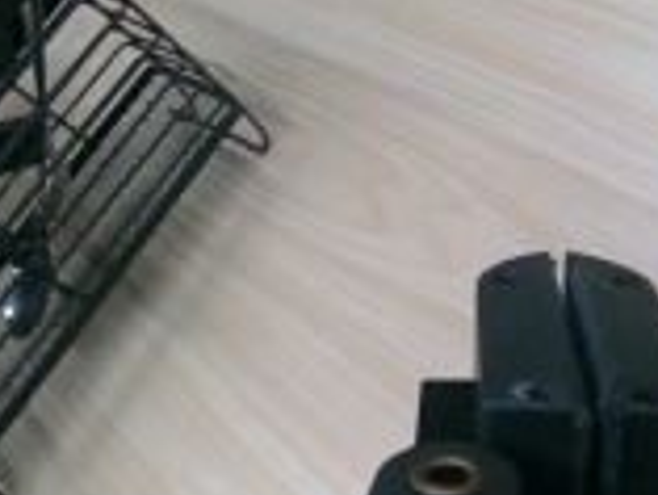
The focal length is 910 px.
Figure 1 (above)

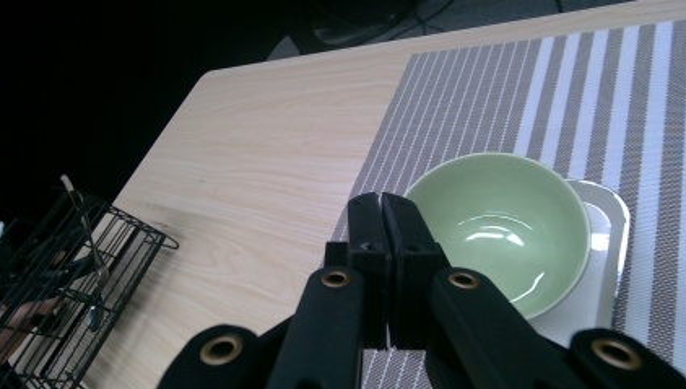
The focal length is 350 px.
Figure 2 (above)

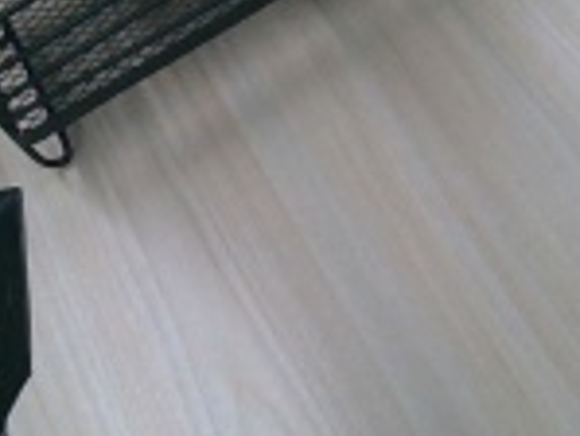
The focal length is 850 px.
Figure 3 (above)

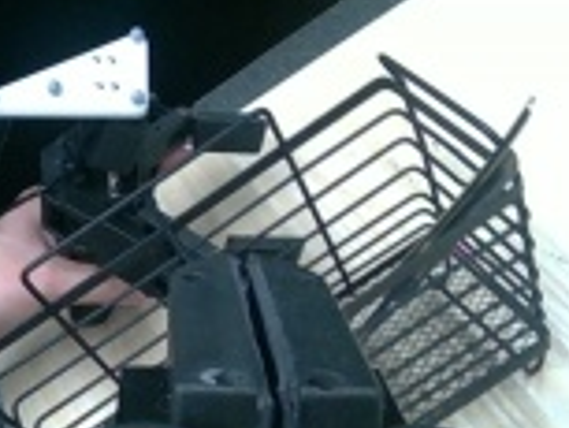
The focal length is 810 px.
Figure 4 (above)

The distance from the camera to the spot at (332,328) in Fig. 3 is 246mm.
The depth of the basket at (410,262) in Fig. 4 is 271mm.
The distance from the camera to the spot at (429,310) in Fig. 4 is 405mm.
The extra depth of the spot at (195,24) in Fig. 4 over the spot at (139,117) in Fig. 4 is 937mm.
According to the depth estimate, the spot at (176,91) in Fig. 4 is 1384mm from the camera.
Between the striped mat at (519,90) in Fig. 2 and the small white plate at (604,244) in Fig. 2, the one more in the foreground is the small white plate.
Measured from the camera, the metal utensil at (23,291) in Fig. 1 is 414mm away.
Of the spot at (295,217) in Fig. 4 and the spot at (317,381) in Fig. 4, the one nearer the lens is the spot at (317,381) in Fig. 4.
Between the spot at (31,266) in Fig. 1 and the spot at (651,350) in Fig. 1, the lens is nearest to the spot at (651,350) in Fig. 1.
